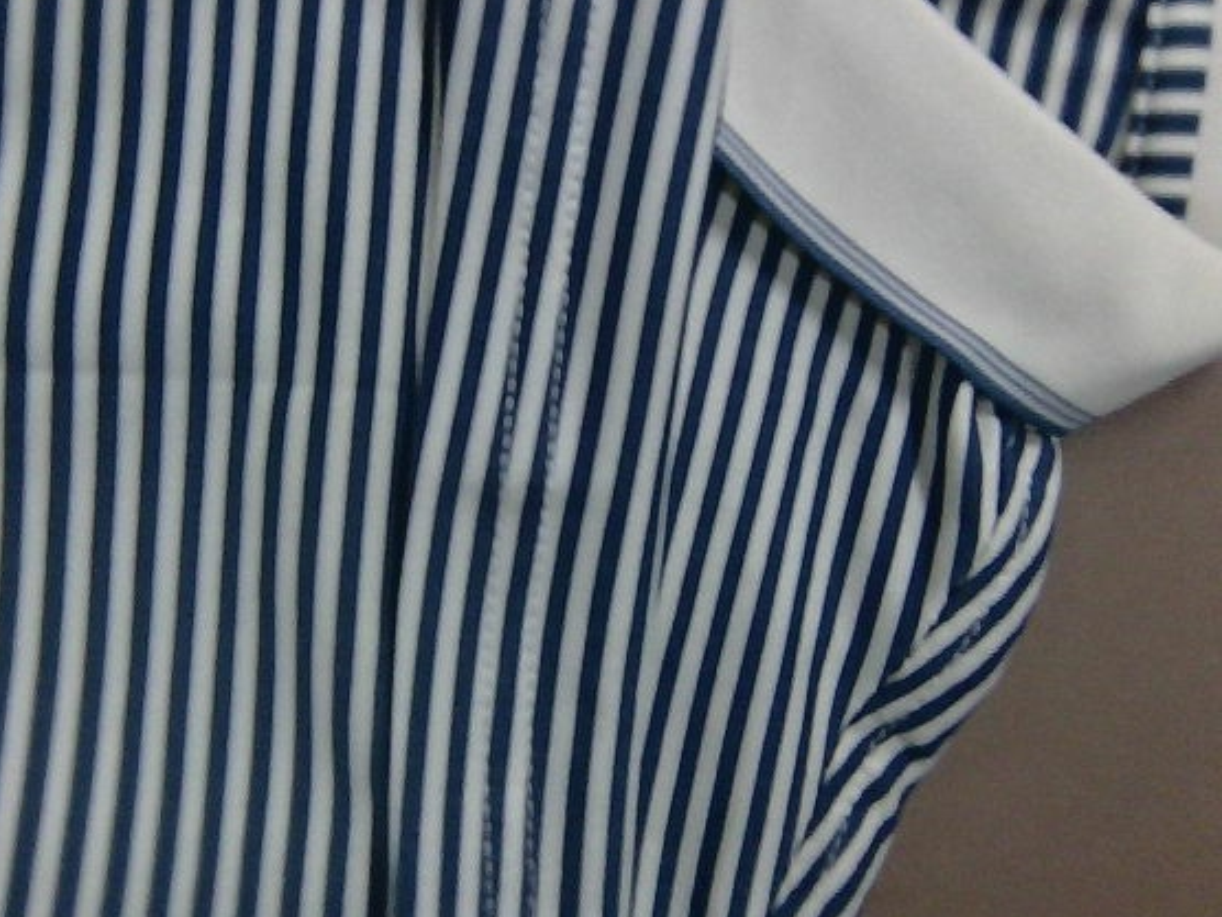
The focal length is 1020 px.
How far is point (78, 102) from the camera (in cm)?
14.9
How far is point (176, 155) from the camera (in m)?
0.150
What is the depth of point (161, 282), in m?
0.148
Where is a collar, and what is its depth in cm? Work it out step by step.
Position in the image: (873, 130)
Endpoints: (836, 271), (1013, 84)
Apparent size = √((1013 - 836)² + (271 - 84)²) = 257 px
Actual size ≈ 4.0 cm
Distance from the camera = focal length × actual size / apparent size = 1020 × 4.0 / 257 = 15.9 cm
